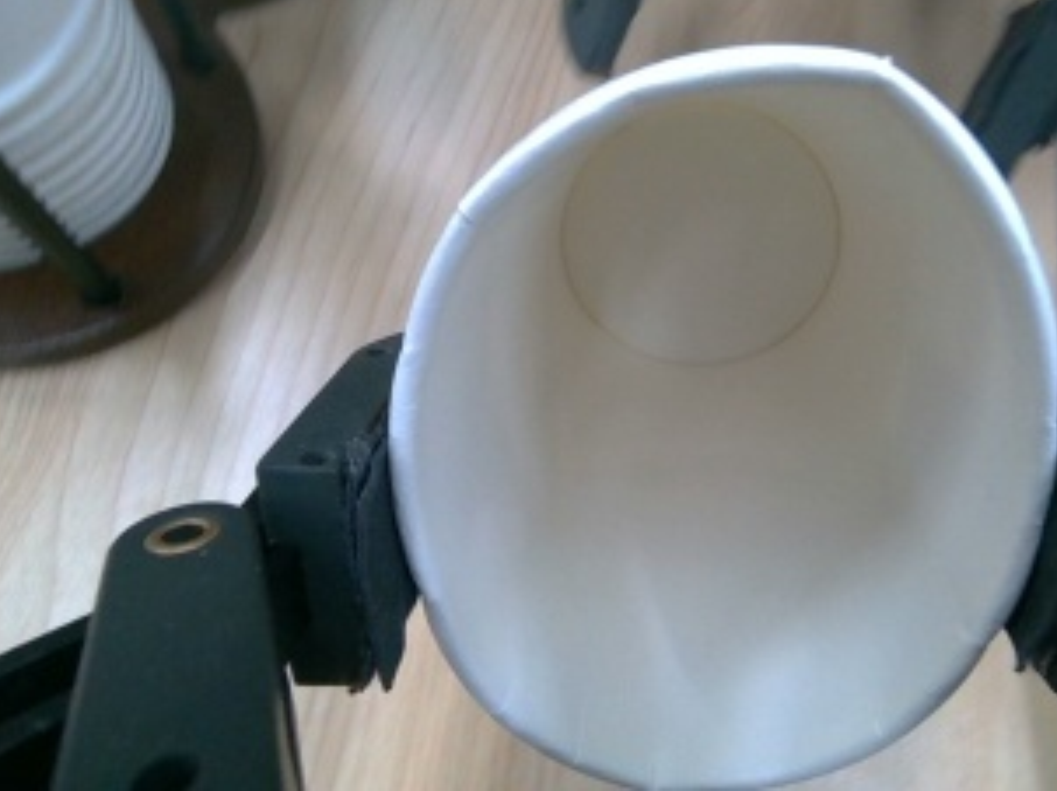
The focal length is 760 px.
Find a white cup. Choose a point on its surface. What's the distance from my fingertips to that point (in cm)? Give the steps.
Where the fingertips would meet: at (670, 414), depth ≈ 11.2 cm
White cup: at (722, 400), depth ≈ 12.3 cm
Ahead = object depth - fingertip depth = 12.3 - 11.2 = 1.1 cm
Right of the fingertips ≈ 0.9 cm
Down from the fingertips ≈ -0.2 cm
Straight-line distance = √(ahead² + right² + down²) = √(1.1² + 0.9² + (-0.2)²) = 1.4 cm
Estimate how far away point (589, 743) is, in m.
0.081
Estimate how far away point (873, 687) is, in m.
0.082
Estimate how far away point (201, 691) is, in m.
0.052
